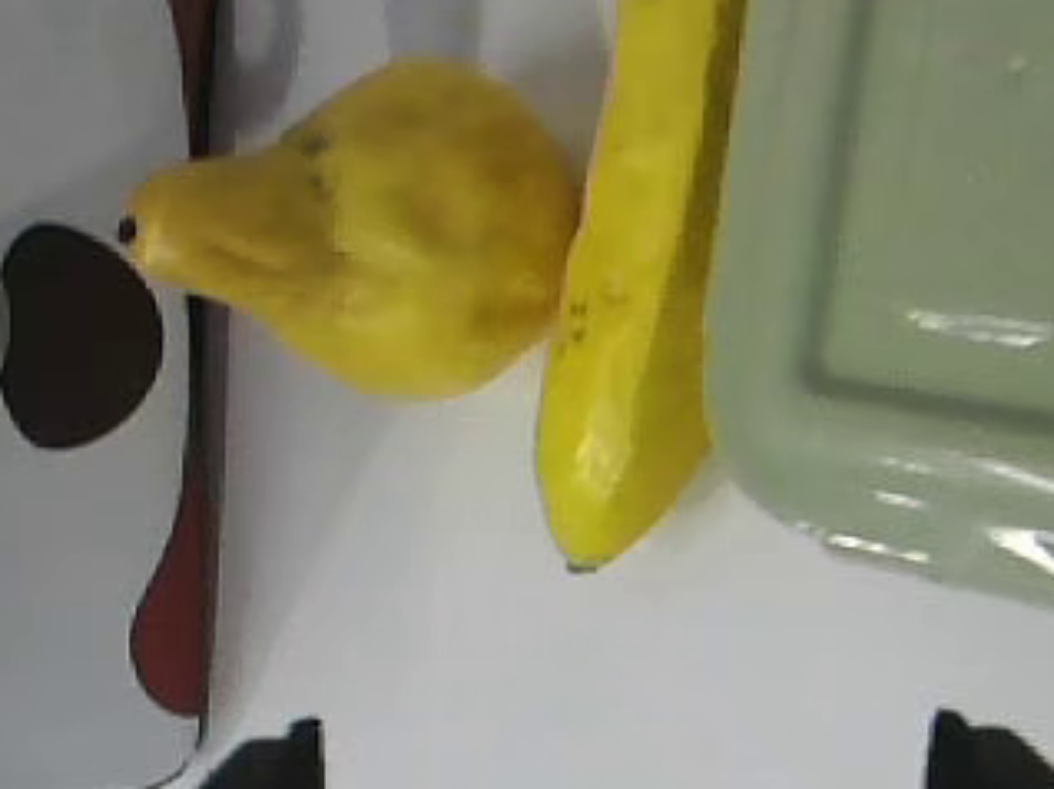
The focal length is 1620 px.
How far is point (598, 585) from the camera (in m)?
0.360
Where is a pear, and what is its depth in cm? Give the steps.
Pixel: (376, 220)
Edges: (308, 116), (438, 396)
Span in pixels = √((438 - 308)² + (396 - 116)²) = 309 px
True span ≈ 6.2 cm
Distance from the camera = focal length · true span / span in pixels = 1620 · 6.2 / 309 = 32.5 cm
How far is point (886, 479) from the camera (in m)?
0.245
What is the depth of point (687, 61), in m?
0.293
